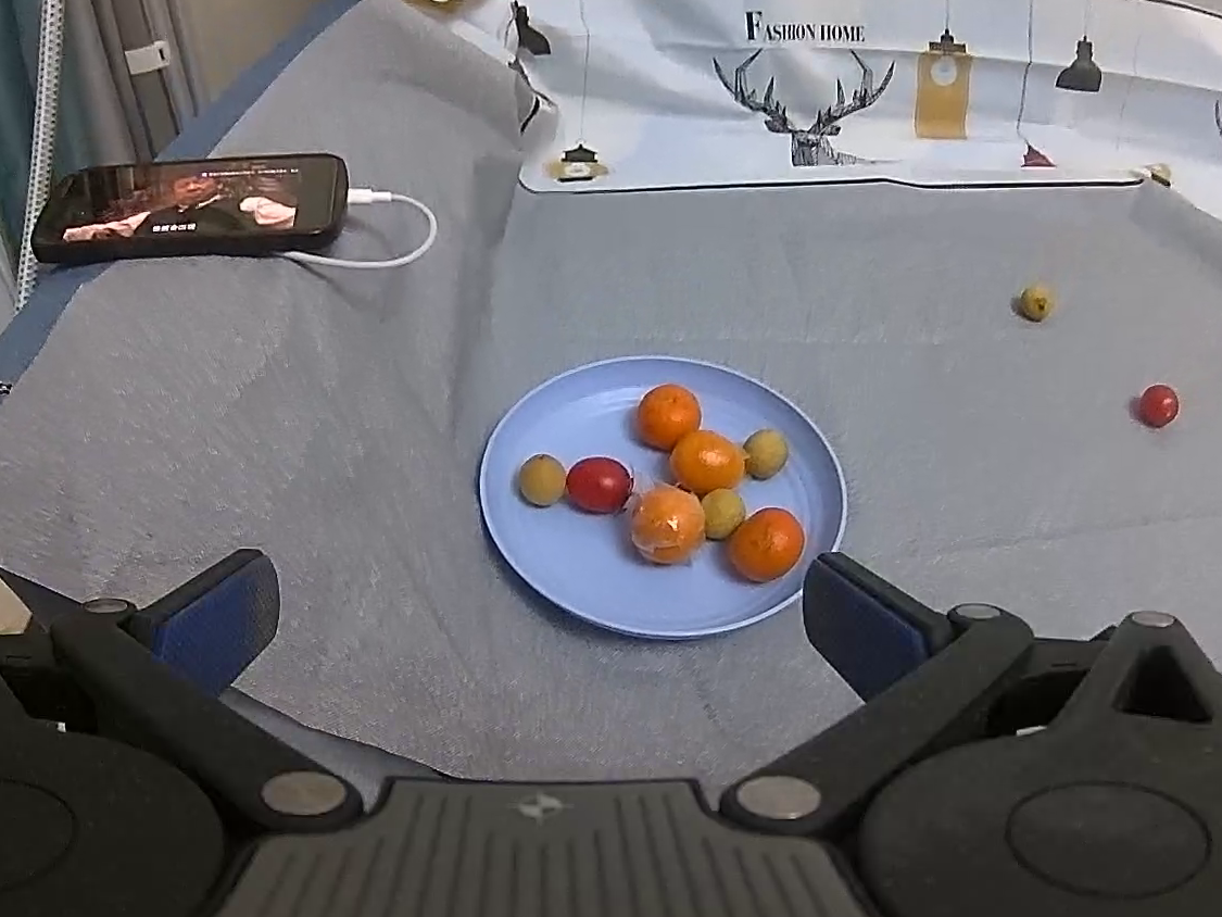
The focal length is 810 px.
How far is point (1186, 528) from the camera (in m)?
0.399
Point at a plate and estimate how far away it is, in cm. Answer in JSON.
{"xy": [578, 556], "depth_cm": 41.4}
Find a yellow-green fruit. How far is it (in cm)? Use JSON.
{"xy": [542, 478], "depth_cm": 43.4}
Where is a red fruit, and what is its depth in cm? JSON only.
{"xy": [596, 482], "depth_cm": 42.8}
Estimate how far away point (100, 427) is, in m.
0.276
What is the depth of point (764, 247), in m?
0.642
